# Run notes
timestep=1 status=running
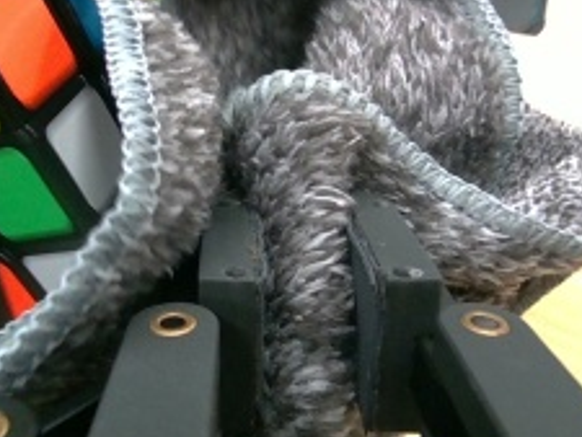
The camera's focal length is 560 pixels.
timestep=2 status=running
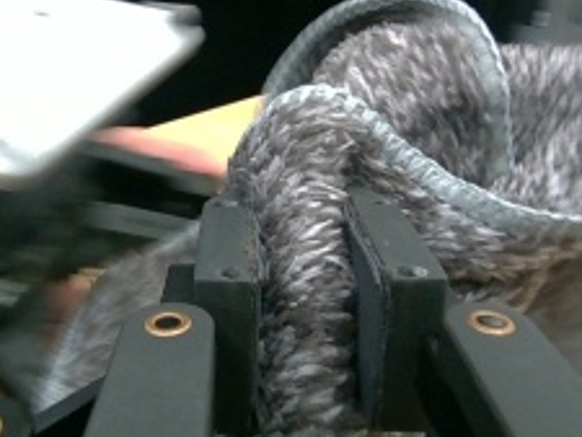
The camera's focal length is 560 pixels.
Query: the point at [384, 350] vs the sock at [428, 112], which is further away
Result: The sock at [428, 112]
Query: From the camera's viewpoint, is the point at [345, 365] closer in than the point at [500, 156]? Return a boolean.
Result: True
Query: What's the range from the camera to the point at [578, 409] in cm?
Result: 5.8 cm
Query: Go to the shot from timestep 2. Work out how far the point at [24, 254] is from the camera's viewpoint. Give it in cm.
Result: 12.3 cm
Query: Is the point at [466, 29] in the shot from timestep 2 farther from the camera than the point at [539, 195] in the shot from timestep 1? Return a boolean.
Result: True
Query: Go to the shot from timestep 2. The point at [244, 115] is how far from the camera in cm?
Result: 58.3 cm
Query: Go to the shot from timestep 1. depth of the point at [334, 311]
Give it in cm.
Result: 8.2 cm
